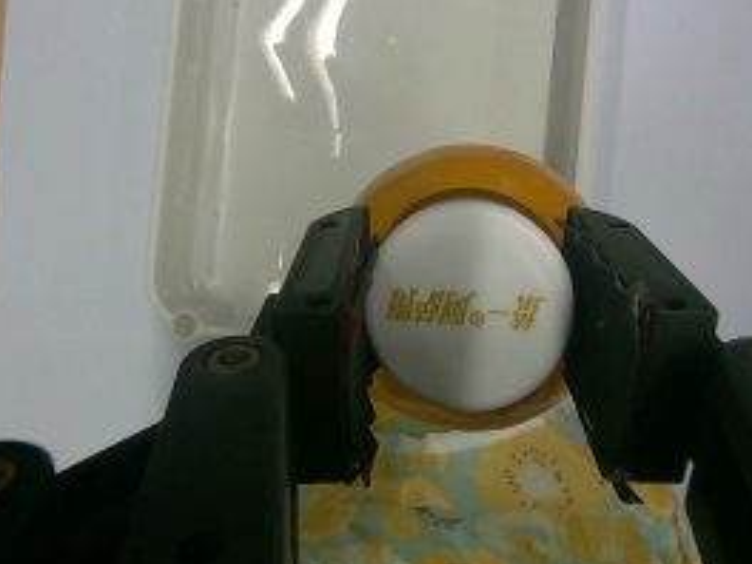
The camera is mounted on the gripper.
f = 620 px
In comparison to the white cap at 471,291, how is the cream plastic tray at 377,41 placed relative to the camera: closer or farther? Farther
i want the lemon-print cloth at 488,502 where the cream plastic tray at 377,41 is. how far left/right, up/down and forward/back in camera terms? 0.047 m to the left, 0.205 m up, 0.086 m forward
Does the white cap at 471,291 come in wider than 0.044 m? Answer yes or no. No
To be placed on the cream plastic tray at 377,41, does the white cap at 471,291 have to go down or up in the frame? Up
